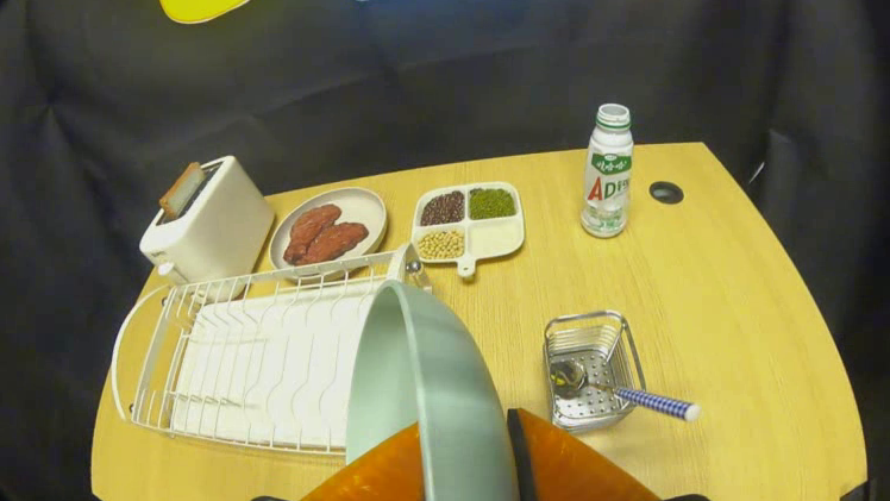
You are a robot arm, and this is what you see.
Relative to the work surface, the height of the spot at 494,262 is 0.0 cm.
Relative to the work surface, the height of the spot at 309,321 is 2.0 cm.
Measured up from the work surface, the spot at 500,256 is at 0.0 cm.
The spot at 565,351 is 2.8 cm above the work surface.
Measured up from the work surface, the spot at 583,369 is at 1.9 cm.
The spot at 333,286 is 2.3 cm above the work surface.
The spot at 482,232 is 1.7 cm above the work surface.
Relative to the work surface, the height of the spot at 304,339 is 1.9 cm.
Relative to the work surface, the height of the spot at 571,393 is 1.7 cm.
